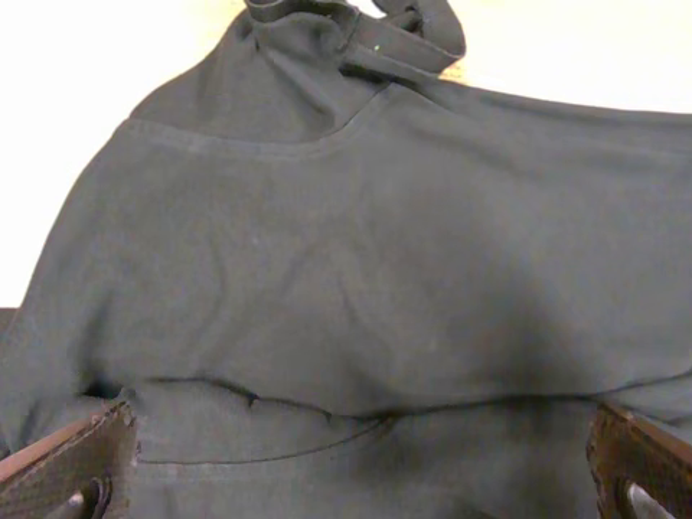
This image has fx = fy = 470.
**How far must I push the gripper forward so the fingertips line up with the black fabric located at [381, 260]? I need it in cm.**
17.5cm

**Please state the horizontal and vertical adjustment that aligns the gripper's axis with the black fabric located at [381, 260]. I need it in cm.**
Right by 0.9cm, down by 4.8cm

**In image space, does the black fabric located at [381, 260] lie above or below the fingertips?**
Above

